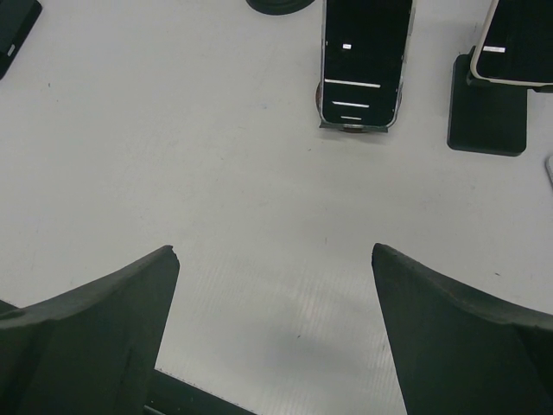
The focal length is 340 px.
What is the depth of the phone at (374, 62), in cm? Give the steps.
Real size: about 7.2 cm
Edges: (323, 60), (404, 64)
Size in pixels = sqrt((404 - 323)^2 + (64 - 60)^2) = 81 px
Depth = focal length * real size / size in pixels = 340 * 7.2 / 81 = 30.2 cm
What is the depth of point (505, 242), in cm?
30.6
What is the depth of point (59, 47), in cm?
48.1
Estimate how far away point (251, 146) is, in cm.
38.0
